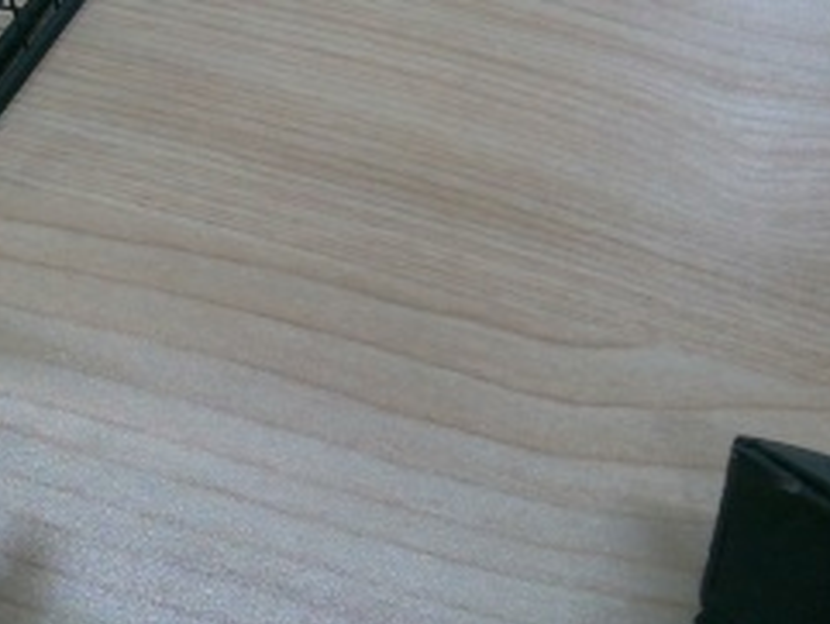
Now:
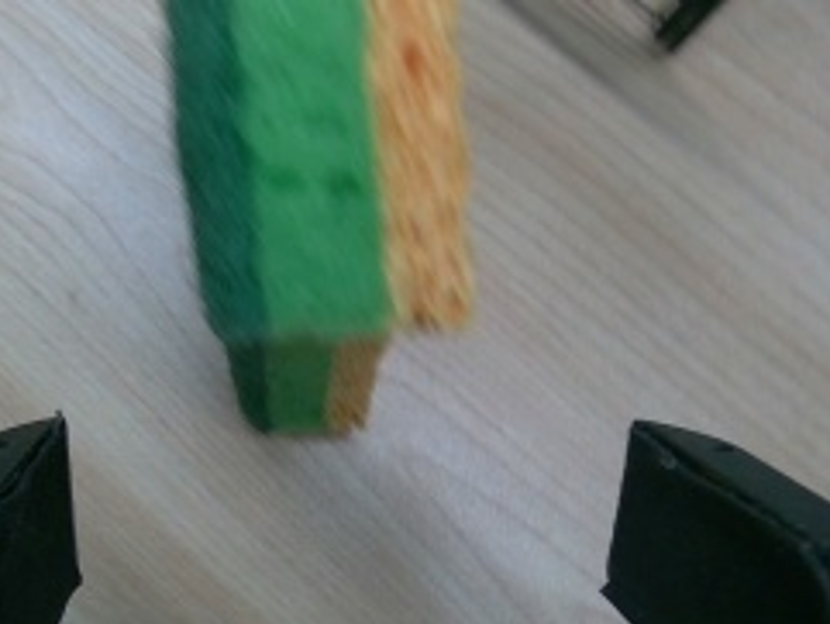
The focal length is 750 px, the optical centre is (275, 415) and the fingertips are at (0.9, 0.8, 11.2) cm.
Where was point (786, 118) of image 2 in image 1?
[133, 260]
